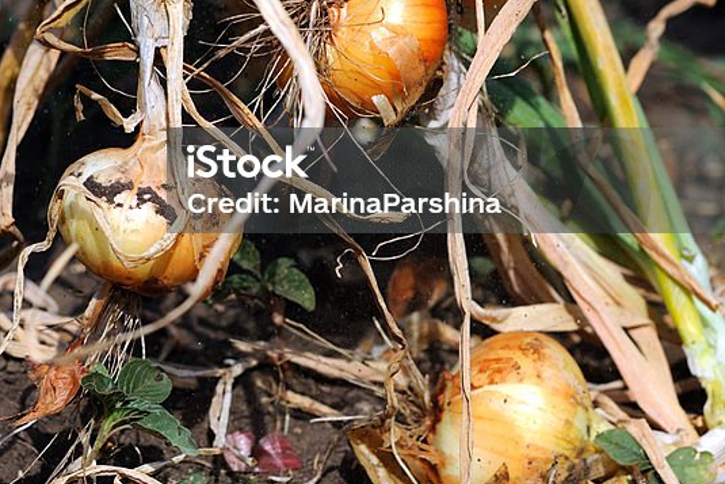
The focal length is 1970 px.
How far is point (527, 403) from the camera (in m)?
0.662
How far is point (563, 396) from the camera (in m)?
0.667
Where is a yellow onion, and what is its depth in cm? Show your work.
Location: (133, 221)
Edges: (75, 164), (208, 293)
Size in pixels = √((208 − 75)² + (293 − 164)²) = 185 px
True size ≈ 5.9 cm
Distance from the camera = focal length × true size / size in pixels = 1970 × 5.9 / 185 = 62.8 cm
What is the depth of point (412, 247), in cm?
69.9
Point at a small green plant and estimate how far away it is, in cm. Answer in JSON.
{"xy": [649, 476], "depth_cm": 66.9}
